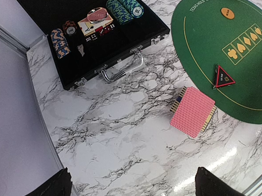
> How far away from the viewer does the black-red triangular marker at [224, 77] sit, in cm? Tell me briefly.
Around 31.1 cm.
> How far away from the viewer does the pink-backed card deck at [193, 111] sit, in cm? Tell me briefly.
Around 28.1 cm.
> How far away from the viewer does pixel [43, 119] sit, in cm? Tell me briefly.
Around 35.8 cm.
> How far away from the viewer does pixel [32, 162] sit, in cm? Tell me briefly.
Around 27.5 cm.
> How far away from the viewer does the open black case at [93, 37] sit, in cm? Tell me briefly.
Around 36.9 cm.
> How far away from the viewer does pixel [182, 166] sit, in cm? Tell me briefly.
Around 29.1 cm.
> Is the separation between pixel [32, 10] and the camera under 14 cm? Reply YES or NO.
NO
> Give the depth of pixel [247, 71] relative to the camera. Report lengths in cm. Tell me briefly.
That's 31.6 cm.
